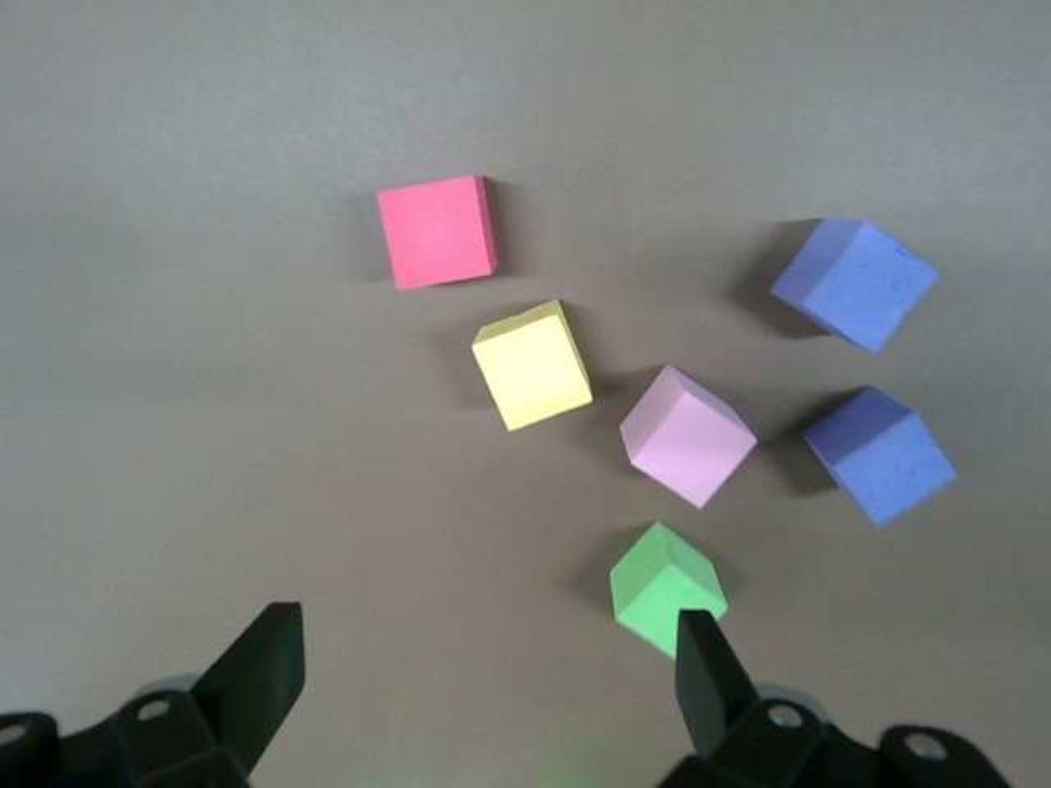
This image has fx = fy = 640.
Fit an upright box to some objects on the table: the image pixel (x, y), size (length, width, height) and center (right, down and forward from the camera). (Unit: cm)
- blue cube: [856, 281]; [6.7, 6.3, 6.1]; [20.9, -7.4, 41.6] cm
- light purple cube: [679, 434]; [6.9, 6.6, 6.4]; [11.1, 2.3, 44.8] cm
- blue cube: [876, 447]; [6.7, 6.5, 6.1]; [24.7, 4.1, 45.1] cm

